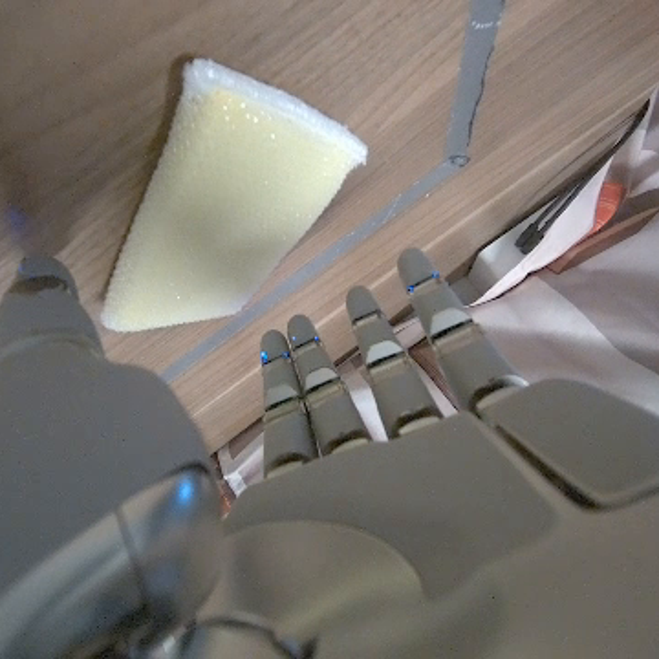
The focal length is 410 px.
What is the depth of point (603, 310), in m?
0.398
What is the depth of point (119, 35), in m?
0.099
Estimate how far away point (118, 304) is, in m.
0.159
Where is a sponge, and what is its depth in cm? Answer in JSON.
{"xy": [257, 163], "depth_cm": 13.7}
